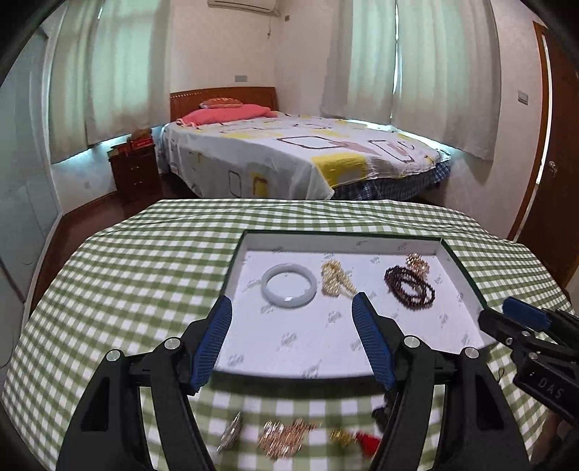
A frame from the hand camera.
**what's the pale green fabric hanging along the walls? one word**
Curtains

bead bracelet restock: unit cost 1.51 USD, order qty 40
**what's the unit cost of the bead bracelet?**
1.51 USD

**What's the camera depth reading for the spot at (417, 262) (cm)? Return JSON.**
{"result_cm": 31}

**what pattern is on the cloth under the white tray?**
It has a green and white check with a patterned border.

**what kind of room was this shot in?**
a bedroom

